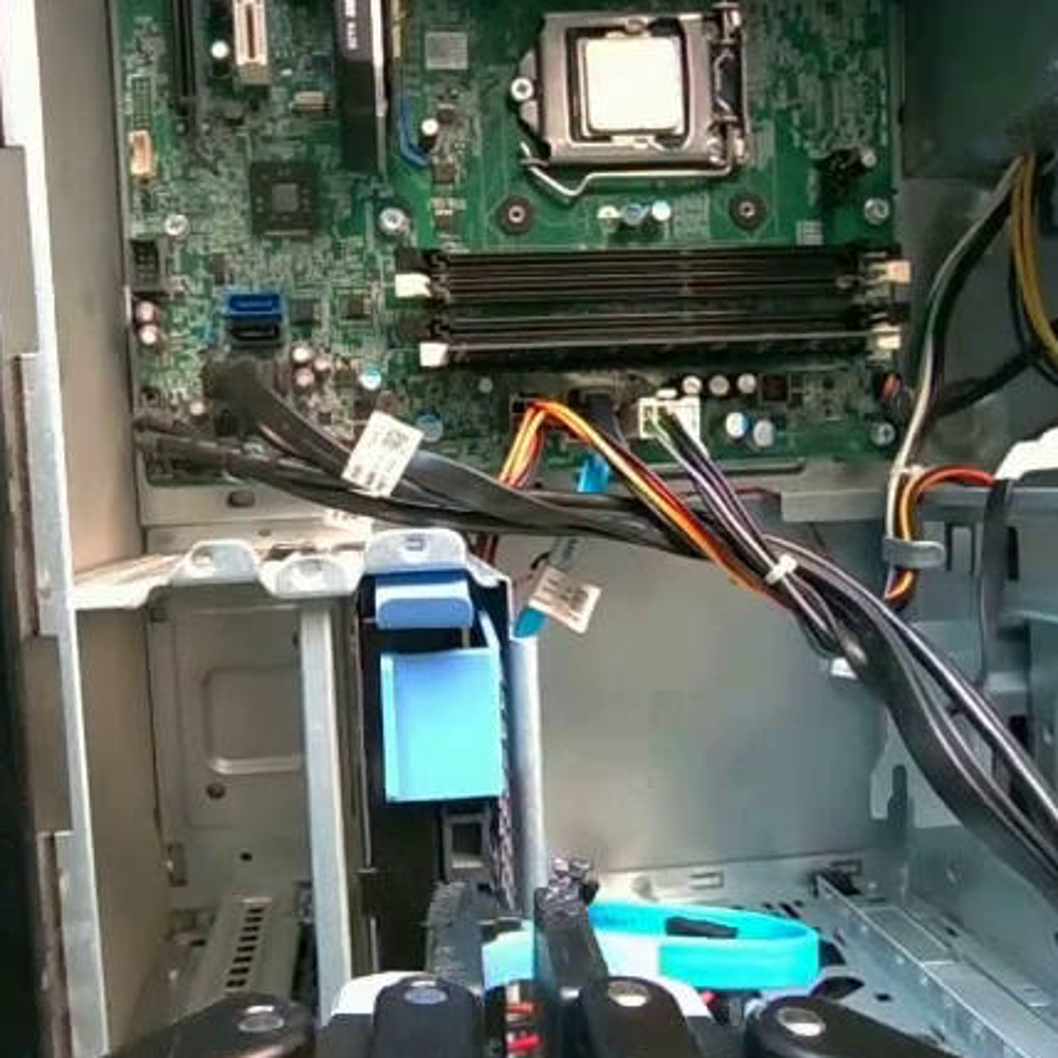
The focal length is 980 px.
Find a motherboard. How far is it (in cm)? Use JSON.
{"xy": [453, 179], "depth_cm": 30.4}
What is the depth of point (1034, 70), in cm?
26.3
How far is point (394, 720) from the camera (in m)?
0.169
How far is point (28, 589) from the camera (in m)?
0.152
